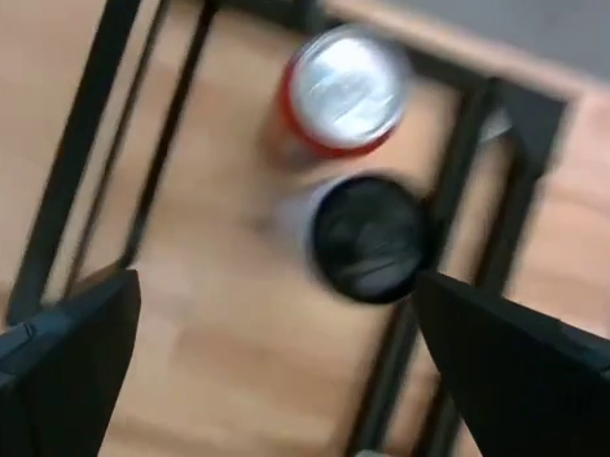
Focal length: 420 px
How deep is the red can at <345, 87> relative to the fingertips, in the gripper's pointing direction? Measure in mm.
116
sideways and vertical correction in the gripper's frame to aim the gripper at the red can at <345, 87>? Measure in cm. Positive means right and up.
(3.6, 4.5)
